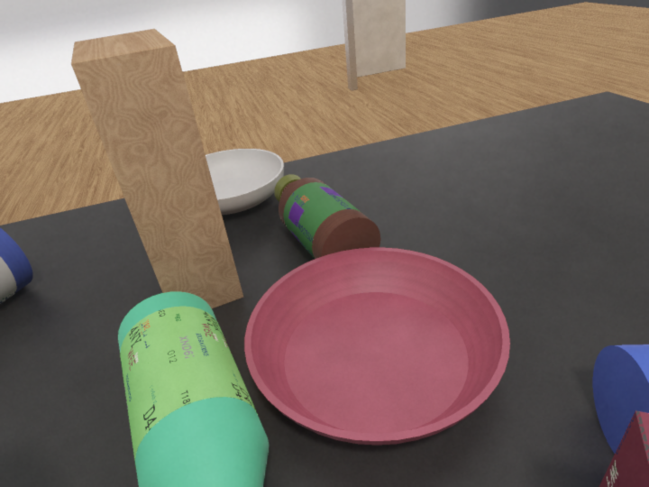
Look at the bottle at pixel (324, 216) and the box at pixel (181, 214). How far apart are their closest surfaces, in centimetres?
5.4
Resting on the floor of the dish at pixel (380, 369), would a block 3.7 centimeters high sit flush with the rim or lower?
nope
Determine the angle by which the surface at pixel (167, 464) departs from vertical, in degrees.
51
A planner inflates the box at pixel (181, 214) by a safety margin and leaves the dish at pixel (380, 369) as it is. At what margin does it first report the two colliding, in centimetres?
3.7
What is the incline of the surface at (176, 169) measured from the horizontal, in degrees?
90
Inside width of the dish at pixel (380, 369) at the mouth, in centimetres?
14.2
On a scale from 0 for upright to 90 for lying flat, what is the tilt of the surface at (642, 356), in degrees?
76
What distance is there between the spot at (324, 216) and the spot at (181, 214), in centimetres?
10.0
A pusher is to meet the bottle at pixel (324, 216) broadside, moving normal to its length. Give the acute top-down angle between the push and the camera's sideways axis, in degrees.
23
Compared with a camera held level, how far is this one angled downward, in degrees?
34
